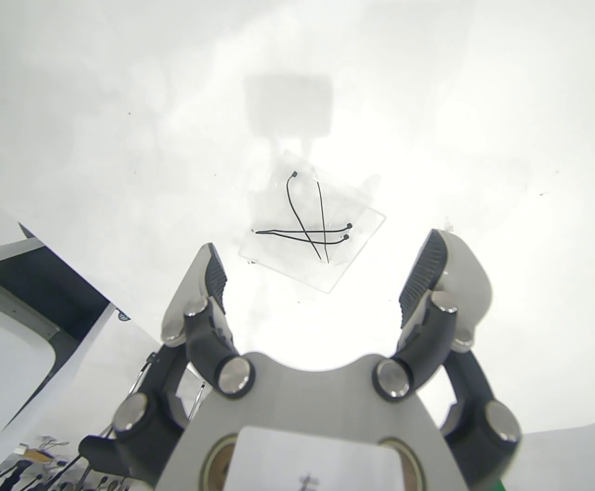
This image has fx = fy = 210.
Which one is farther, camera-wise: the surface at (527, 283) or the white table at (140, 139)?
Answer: The surface at (527, 283) sits farther back.
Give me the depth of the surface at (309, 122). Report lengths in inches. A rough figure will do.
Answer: It's 7 inches away.
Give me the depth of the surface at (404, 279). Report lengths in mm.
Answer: Its depth is about 235 millimetres.
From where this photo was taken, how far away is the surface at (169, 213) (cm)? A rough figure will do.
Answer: I'd say 21 centimetres.
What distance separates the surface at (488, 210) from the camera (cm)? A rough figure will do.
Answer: It's about 19 centimetres away.
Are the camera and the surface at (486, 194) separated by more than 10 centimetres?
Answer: Yes
